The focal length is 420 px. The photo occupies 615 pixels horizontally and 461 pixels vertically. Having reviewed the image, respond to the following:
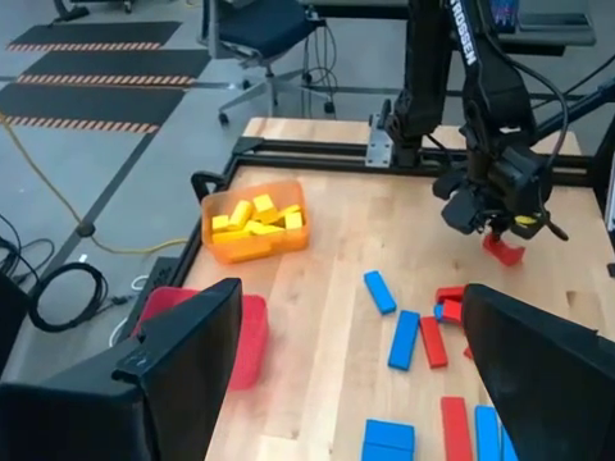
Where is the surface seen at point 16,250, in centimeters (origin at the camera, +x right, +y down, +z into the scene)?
(-131.7, 9.0, 189.7)

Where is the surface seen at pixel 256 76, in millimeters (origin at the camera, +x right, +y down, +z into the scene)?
(-331, -1016, 2750)

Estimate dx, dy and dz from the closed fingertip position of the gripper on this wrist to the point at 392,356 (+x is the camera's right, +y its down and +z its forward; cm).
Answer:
(10.9, 16.1, 48.1)

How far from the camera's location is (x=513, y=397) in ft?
0.283

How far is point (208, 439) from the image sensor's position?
8.5 cm

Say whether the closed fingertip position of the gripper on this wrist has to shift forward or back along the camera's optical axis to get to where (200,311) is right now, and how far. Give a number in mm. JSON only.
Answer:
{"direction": "back", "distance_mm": 22}

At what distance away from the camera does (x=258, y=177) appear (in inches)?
35.01

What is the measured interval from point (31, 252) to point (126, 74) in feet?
5.184

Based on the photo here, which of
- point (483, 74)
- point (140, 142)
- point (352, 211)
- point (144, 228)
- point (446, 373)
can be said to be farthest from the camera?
point (140, 142)

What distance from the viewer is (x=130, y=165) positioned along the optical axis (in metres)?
2.271

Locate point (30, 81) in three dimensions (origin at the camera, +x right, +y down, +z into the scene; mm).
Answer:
(-1984, -1068, 3010)

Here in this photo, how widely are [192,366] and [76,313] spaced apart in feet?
6.016

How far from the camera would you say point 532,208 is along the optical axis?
1.771ft

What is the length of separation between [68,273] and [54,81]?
6.225 feet

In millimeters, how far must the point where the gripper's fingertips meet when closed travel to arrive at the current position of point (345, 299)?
574

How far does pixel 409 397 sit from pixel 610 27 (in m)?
3.243

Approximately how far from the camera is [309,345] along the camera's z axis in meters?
0.628

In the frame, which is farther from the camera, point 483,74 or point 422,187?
point 422,187

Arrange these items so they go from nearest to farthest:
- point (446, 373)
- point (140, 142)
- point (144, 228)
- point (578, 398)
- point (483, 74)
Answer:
point (578, 398) → point (483, 74) → point (446, 373) → point (144, 228) → point (140, 142)

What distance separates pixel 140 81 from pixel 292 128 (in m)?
2.330

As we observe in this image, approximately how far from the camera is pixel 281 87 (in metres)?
2.526

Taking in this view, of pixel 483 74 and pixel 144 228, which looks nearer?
pixel 483 74

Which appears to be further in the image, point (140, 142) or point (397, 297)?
point (140, 142)

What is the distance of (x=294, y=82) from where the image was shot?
8.597ft

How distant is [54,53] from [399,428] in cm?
385.5

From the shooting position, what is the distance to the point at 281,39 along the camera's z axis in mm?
2021

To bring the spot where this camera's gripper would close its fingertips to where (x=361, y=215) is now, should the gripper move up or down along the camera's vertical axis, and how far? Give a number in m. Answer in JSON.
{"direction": "up", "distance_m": 0.048}
